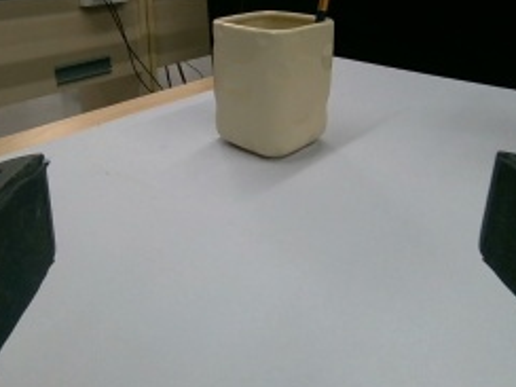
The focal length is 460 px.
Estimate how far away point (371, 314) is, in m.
0.227
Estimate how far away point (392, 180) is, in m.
0.350
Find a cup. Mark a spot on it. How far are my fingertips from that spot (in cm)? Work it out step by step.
Where the fingertips would meet: pixel (255, 174), depth ≈ 11.4 cm
Cup: pixel (273, 45), depth ≈ 34.0 cm
Forward = object depth - fingertip depth = 34.0 - 11.4 = 22.6 cm
Right of the fingertips ≈ 3.3 cm
Down from the fingertips ≈ -8.1 cm
Straight-line distance = √(forward² + right² + down²) = √(22.6² + 3.3² + (-8.1)²) = 24.2 cm
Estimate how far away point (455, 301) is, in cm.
23.3
